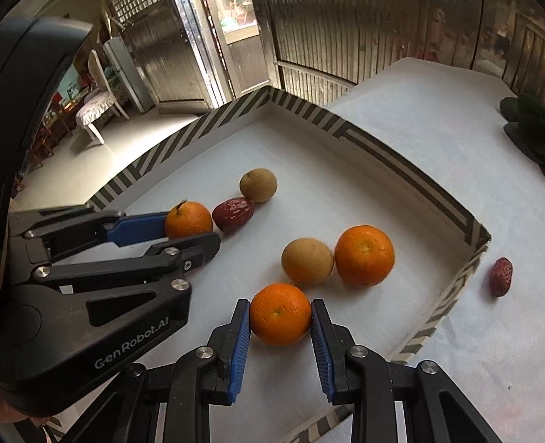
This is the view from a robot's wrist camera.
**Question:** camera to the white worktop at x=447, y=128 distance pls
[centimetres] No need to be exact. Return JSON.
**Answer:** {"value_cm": 20}

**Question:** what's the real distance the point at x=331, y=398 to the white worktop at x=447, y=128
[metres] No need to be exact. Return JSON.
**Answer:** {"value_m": 0.28}

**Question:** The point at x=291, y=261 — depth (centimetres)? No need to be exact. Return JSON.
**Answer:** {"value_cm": 12}

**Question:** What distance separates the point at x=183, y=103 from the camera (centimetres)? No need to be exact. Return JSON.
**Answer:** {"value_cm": 179}

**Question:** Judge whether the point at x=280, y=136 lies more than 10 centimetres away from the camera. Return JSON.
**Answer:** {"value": true}

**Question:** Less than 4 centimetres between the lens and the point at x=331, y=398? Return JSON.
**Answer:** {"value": false}

